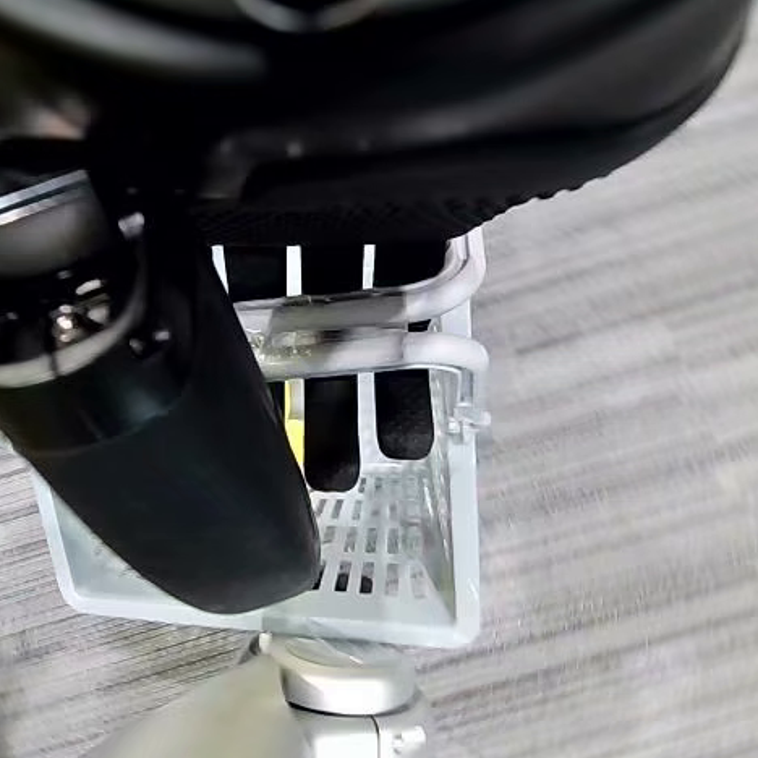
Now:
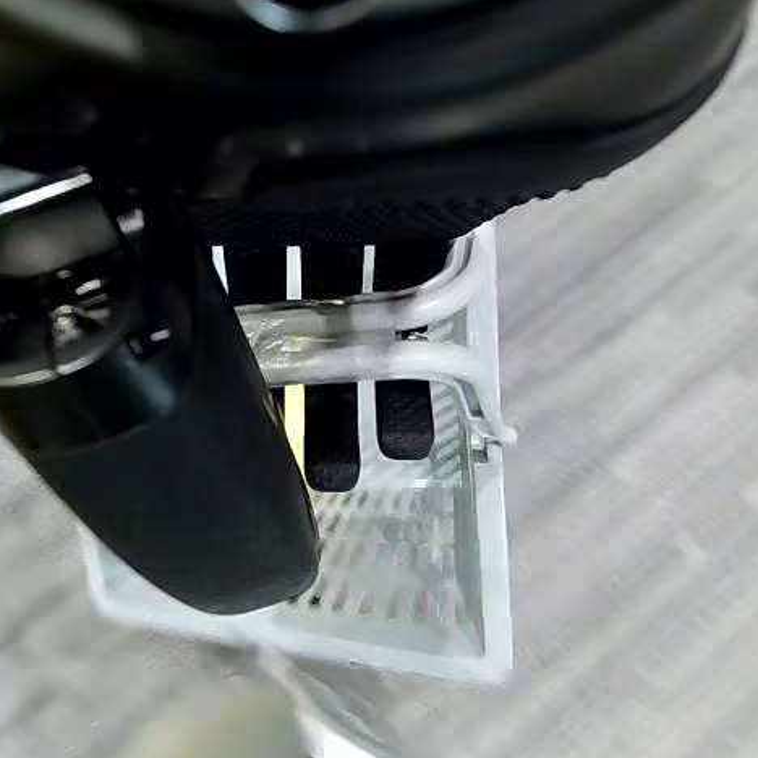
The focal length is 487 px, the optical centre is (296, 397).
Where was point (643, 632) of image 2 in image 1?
[699, 655]
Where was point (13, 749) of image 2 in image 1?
hidden
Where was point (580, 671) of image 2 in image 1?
[617, 664]
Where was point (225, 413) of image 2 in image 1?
on the gripper
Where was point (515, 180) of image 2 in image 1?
on the gripper
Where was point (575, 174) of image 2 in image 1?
on the gripper
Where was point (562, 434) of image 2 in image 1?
[693, 435]
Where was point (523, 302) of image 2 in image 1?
[704, 290]
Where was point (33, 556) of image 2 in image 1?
hidden
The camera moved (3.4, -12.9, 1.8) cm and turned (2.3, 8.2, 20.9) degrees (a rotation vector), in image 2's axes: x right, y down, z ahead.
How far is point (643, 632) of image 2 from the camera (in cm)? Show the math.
Match in image 1: (699, 655)
Lens distortion: small
Corrected for the turn = (699, 655) rotated by (-2.3, -8.2, -20.9) degrees = (659, 515)
Shift in y = 515 - 632 = -117 px
Pixels from centre = 515 - 397 = 118 px
Depth = (focal length · move down - pixels from centre · move ahead) / shift = (487 · (-12.9) - 118 · 1.8) / (-117) = (-6282.3 - 212.4) / (-117) = -6494.7 / (-117) = 55.5 cm
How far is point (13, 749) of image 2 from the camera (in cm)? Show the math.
Match in image 1: hidden, so can't triangulate
Estimated depth ≈ 56.0 cm
